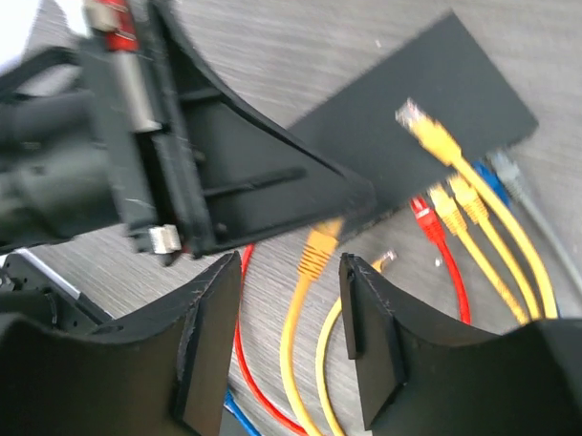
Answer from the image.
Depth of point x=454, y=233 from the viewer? Maybe 0.248 metres.
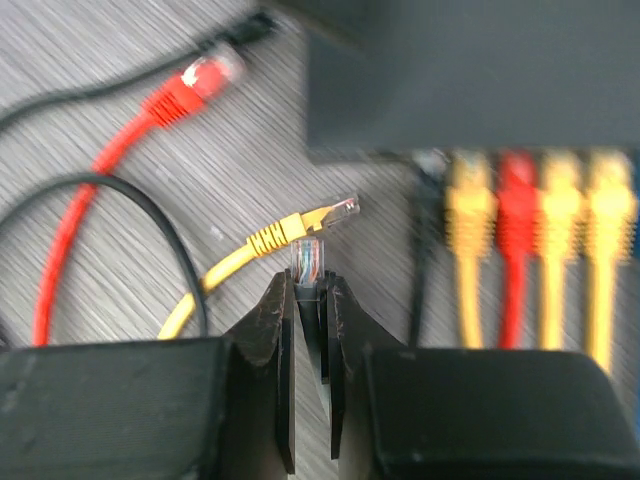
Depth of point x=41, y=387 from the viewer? Maybe 0.032 metres.
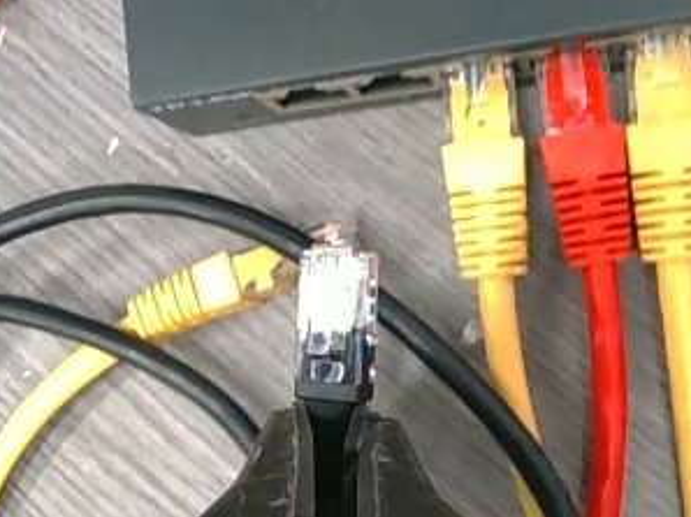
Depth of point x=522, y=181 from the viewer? Maybe 0.146 metres.
